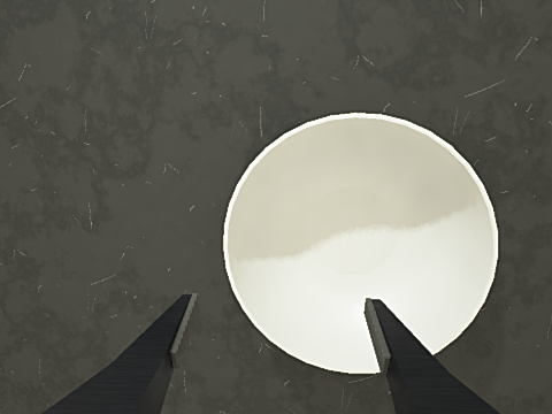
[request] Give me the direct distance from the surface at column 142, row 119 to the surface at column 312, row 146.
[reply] 16.7 cm
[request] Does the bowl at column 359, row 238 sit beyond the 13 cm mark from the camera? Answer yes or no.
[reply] yes
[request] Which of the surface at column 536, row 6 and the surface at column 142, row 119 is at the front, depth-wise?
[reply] The surface at column 536, row 6 is in front.
